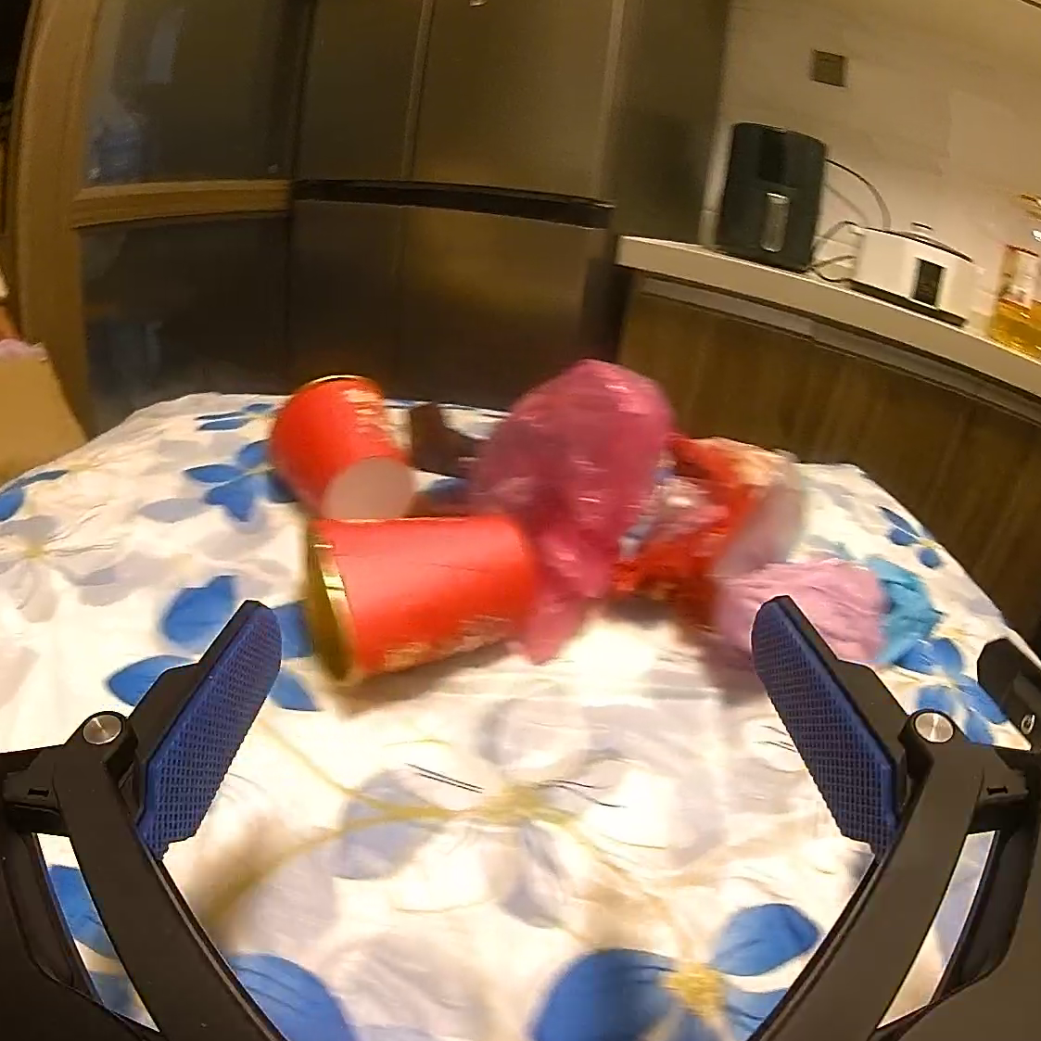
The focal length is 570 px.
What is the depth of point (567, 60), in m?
0.721
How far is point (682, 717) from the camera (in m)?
0.212
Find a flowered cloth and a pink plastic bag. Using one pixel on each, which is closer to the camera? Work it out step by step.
Flowered cloth: at (593, 850), depth ≈ 15.3 cm
Pink plastic bag: at (567, 465), depth ≈ 23.6 cm
Compare the depths: 15.3 < 23.6
Closer to the camera: flowered cloth
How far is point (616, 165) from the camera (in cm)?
81.1
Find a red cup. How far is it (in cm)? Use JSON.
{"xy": [336, 452], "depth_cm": 28.3}
